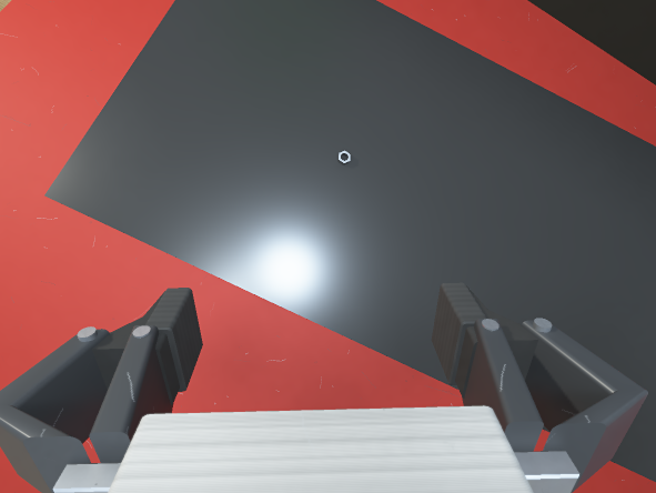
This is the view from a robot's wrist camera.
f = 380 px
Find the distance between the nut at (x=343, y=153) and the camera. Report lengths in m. 0.311 m
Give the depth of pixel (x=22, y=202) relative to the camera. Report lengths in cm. 27.2 cm
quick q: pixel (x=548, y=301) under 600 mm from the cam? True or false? True
